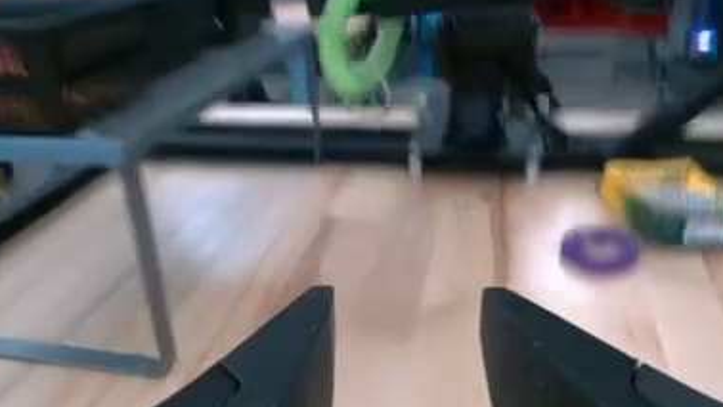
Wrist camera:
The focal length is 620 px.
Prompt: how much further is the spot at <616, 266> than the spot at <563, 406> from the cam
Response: approx. 345 millimetres

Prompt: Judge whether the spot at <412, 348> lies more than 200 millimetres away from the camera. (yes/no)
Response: yes

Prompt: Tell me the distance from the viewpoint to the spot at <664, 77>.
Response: approx. 3473 millimetres

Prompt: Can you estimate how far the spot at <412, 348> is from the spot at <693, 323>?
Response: approx. 167 millimetres

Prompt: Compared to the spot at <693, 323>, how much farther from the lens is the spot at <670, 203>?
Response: approx. 84 millimetres

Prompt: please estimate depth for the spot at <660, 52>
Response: approx. 3482 millimetres

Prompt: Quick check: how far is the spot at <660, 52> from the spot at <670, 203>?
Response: approx. 3469 millimetres

